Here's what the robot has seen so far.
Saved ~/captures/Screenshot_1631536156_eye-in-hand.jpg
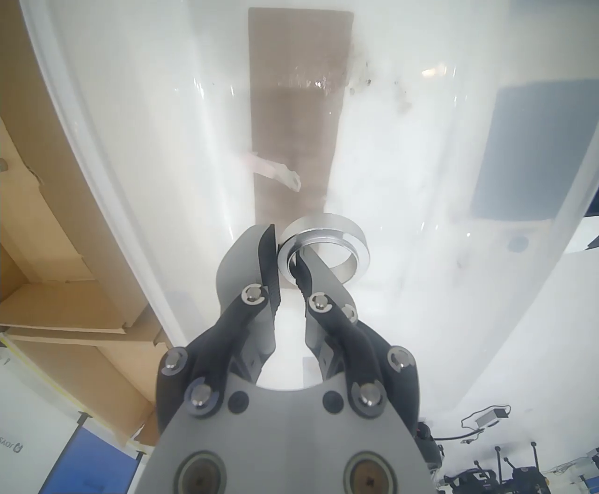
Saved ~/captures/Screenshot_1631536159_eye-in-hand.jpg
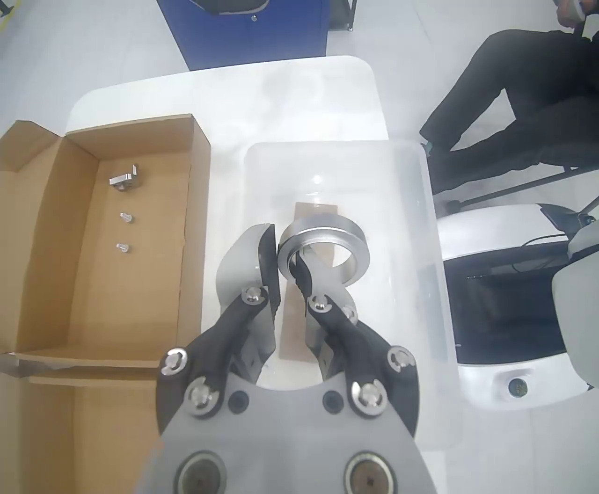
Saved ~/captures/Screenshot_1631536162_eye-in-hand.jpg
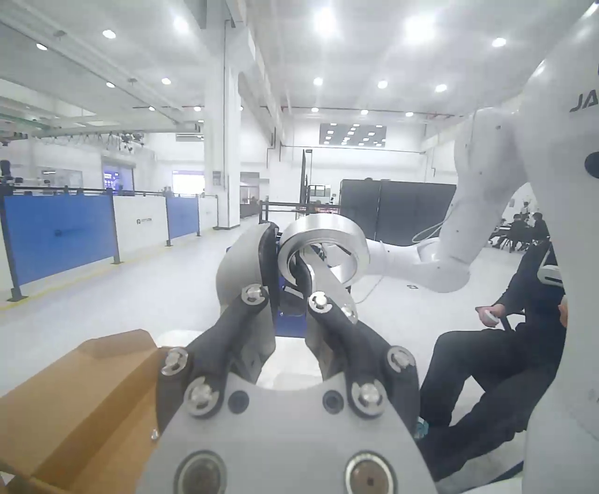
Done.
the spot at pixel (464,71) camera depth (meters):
5.516
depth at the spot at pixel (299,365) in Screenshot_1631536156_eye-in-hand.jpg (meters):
0.317
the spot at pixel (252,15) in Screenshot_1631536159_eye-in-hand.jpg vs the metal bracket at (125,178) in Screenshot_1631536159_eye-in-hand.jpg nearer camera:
metal bracket at (125,178) in Screenshot_1631536159_eye-in-hand.jpg
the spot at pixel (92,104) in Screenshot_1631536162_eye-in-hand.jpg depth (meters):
5.287
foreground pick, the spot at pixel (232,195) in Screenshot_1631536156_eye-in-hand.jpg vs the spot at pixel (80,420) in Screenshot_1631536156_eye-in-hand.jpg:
spot at pixel (232,195) in Screenshot_1631536156_eye-in-hand.jpg
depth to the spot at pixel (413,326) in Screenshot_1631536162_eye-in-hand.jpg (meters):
2.146
